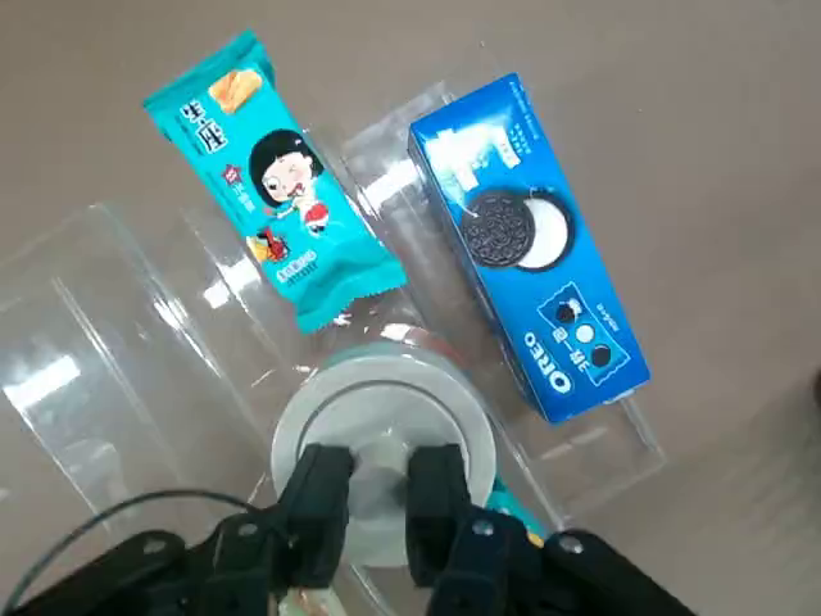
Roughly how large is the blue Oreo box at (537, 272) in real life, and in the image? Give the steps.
True size ≈ 17.3 cm
Edge pixels: (457, 100), (598, 404)
Size in the image = √((598 − 457)² + (404 − 100)²) = 335 px
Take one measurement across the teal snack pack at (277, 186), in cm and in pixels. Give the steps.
True size ≈ 11.7 cm
Edge pixels: (197, 67), (353, 298)
Size in the image = √((353 − 197)² + (298 − 67)²) = 279 px
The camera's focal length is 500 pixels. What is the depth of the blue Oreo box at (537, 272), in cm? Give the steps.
Depth = focal length × true size ÷ size in the image = 500 × 17.3 ÷ 335 = 25.8 cm
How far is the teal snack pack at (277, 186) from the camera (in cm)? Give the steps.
Depth = focal length × true size ÷ size in the image = 500 × 11.7 ÷ 279 = 21.0 cm
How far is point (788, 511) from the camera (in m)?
0.37
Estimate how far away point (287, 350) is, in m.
0.34
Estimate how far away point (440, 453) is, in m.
0.14
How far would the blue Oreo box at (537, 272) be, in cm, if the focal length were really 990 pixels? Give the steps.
Depth = focal length × true size ÷ size in the image = 990 × 17.3 ÷ 335 = 51.1 cm
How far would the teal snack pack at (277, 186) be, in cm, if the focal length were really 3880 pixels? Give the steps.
Depth = focal length × true size ÷ size in the image = 3880 × 11.7 ÷ 279 = 162.7 cm
